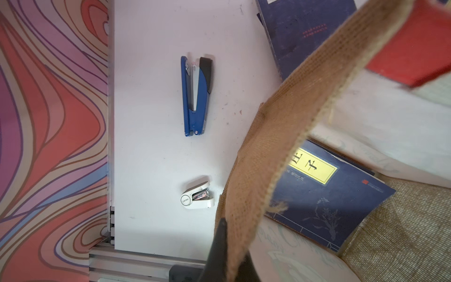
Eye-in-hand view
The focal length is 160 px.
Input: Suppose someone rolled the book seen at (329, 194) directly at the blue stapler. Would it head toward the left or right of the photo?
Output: left
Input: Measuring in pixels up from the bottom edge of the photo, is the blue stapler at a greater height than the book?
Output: yes
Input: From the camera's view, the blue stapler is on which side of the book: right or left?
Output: left
